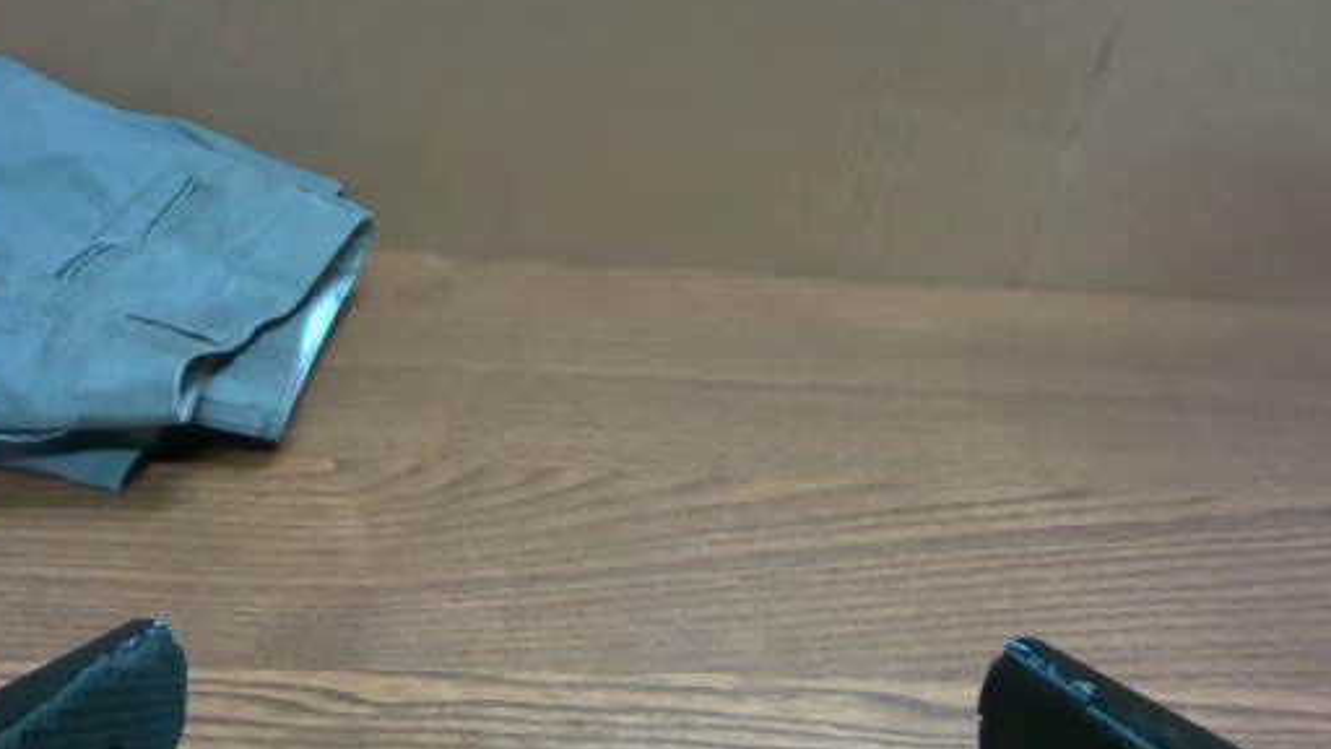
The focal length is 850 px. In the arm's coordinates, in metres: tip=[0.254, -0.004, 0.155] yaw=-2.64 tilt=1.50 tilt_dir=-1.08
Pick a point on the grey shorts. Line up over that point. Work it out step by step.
Grey shorts: pixel (53, 274)
Where the gripper would land: below the picture
Offset right in the picture ~ -0.246 m
Offset up in the picture ~ 0.302 m
Picture right, in the arm's axes = (cos(yaw), sin(yaw)) = (cos(-2.64), sin(-2.64)) = (-0.877, -0.481)
Picture up, in the arm's axes = (-sin(yaw), cos(yaw)) = (0.481, -0.877)
Move = offset right * picture right + offset up * picture up = -0.246 * (-0.877, -0.481) + 0.302 * (0.481, -0.877) = (0.361, -0.147) m
Goal = tip + move = (0.254, -0.004) + (0.361, -0.147) = (0.615, -0.151) m
Length of the move = sqrt(0.361**2 + (-0.147)**2) = 0.390 m
Lined up before moving (within 0.02 m)? 0.390 >= 0.02, so no
